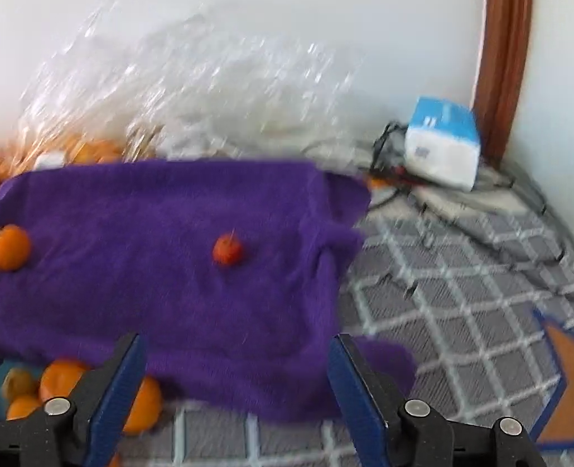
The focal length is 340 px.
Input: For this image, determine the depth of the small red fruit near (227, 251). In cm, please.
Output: 24.9cm
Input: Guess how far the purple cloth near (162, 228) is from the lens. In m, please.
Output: 0.288m
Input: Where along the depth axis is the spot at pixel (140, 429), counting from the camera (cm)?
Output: 15.6cm
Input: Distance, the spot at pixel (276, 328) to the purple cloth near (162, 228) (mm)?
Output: 141mm
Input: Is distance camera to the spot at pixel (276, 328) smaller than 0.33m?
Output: yes
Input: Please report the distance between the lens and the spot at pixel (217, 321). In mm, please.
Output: 220mm
